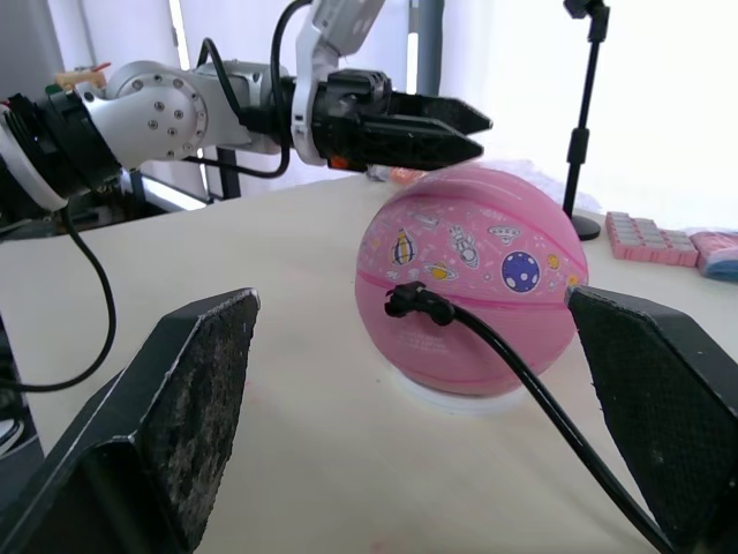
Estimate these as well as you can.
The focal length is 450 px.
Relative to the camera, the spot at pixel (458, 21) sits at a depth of 0.99 meters.
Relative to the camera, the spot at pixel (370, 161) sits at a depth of 0.28 meters.
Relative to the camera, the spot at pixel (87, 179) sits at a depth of 0.27 meters.
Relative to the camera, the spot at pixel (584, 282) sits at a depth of 0.30 meters.
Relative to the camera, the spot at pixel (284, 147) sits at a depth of 0.30 meters.
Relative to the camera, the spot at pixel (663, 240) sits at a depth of 0.60 meters.
